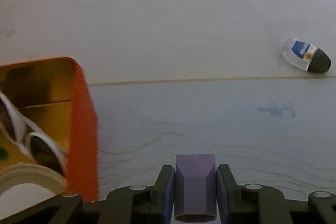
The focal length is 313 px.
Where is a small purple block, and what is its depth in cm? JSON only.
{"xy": [196, 188], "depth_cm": 12.7}
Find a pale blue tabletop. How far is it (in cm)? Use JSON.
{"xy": [198, 20], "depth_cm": 36.4}
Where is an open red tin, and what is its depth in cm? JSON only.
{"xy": [84, 120], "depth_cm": 21.5}
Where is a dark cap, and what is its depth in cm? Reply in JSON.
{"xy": [319, 62], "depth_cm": 30.8}
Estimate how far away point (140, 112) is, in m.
0.274
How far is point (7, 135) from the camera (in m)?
0.237
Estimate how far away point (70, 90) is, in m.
0.253
